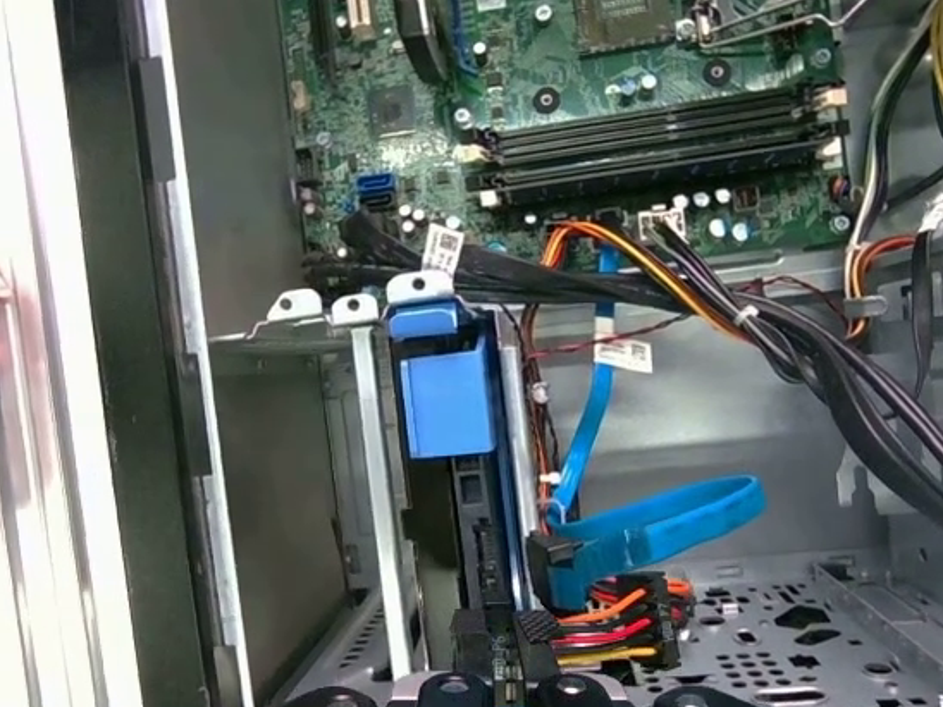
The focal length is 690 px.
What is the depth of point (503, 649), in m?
0.142
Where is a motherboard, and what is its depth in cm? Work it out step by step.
Position in the image: (493, 100)
Endpoints: (291, 108), (844, 108)
Apparent size = 844 - 291 = 553 px
True size ~ 24.4 cm
Depth = focal length * true size / apparent size = 690 * 24.4 / 553 = 30.4 cm
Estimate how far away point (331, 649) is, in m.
0.253
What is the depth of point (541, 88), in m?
0.308
